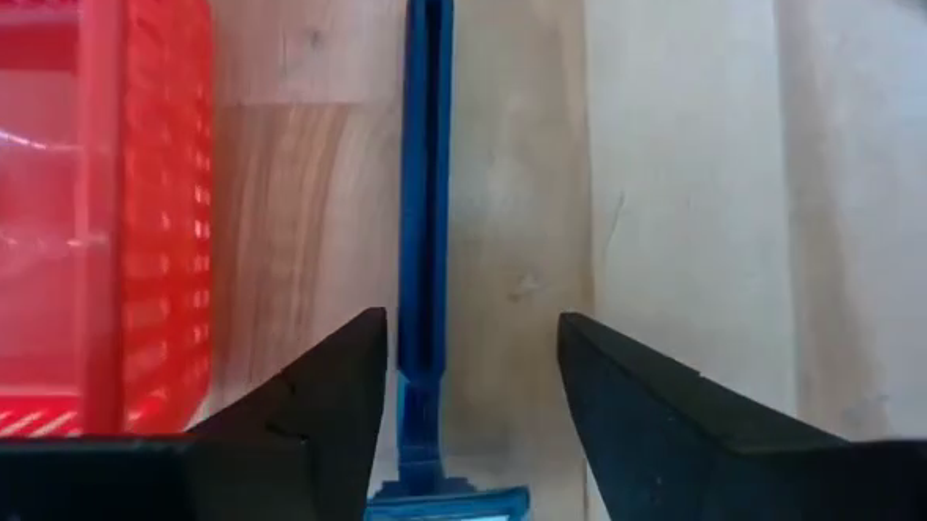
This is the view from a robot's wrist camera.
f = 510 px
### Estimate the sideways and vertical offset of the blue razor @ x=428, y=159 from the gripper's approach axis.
0.4 inches left / 1.4 inches up

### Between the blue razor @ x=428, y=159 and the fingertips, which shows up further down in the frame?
the fingertips

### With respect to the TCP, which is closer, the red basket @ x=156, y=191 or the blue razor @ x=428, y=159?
closer: the blue razor

